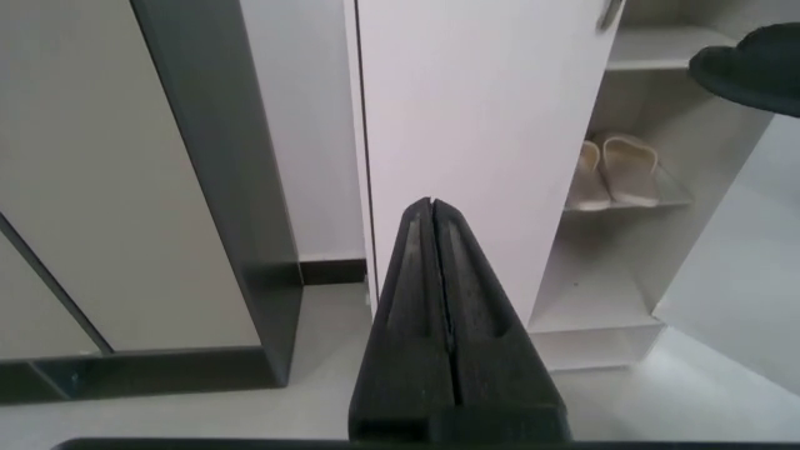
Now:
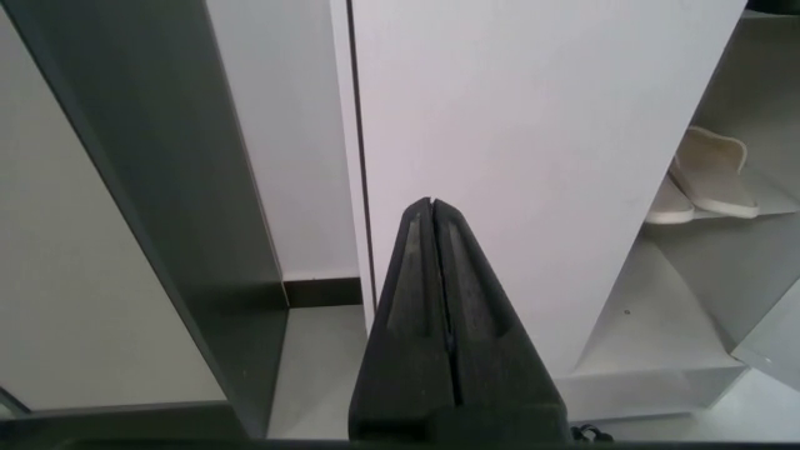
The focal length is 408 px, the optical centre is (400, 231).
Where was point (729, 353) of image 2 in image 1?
[650, 314]
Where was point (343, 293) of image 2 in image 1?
[349, 273]
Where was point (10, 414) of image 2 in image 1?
[100, 353]
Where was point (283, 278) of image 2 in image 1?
[299, 259]
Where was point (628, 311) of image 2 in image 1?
[576, 284]
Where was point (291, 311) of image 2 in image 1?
[305, 288]
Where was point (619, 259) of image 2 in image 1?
[550, 234]
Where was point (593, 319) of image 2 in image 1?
[537, 281]
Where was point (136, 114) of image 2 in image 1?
[213, 130]
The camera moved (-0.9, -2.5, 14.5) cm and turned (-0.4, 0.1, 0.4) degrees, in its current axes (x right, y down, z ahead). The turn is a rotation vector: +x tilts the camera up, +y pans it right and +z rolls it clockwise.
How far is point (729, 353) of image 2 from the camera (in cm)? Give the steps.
In image 1: (650, 314)
Lens distortion: small
Without the rotation = (650, 314) rotated by (0.4, -0.1, -0.4) degrees = (649, 309)
Disparity in x = 649 − 729 = -80 px
Pixels from centre = 649 − 400 = 249 px
Depth = (focal length × move right − pixels from centre × move ahead) ÷ disparity = (408 × (-0.9) − 249 × 14.5) ÷ (-80) = (-367.2 − 3610.5) ÷ (-80) = -3977.7 ÷ (-80) = 49.7 cm
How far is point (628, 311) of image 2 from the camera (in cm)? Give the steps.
In image 1: (576, 284)
Lens distortion: small
Without the rotation = (576, 284) rotated by (0.4, -0.1, -0.4) degrees = (575, 280)
Disparity in x = 575 − 628 = -53 px
Pixels from centre = 575 − 400 = 175 px
Depth = (focal length × move right − pixels from centre × move ahead) ÷ disparity = (408 × (-0.9) − 175 × 14.5) ÷ (-53) = (-367.2 − 2537.5) ÷ (-53) = -2904.7 ÷ (-53) = 54.8 cm
